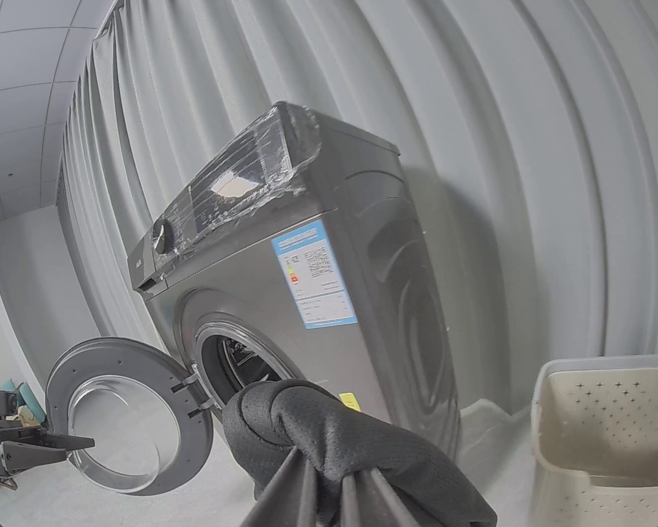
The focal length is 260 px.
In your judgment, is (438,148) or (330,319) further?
(438,148)

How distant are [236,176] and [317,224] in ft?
0.38

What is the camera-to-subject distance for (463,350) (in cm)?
69.4

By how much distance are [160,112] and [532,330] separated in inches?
70.08

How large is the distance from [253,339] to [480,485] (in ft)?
2.23

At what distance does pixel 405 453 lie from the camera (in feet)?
0.22

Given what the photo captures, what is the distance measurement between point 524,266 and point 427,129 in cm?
43.3

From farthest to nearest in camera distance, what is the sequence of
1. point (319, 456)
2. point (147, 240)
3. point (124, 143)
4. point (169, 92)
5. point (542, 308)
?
point (124, 143), point (169, 92), point (542, 308), point (147, 240), point (319, 456)

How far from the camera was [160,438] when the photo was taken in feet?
1.55

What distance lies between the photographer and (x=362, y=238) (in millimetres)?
289

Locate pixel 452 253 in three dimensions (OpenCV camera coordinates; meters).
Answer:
(0.337, -0.034, 0.677)

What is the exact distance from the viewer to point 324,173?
0.835ft

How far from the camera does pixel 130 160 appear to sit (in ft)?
4.17

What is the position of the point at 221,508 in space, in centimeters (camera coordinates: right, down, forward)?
(-36.7, 81.3, 58.6)

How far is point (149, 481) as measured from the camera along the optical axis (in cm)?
42.3

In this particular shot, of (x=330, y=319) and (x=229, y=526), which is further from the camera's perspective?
(x=229, y=526)

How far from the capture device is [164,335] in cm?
56.6

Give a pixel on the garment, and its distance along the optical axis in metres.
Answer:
(362, 452), 0.065 metres
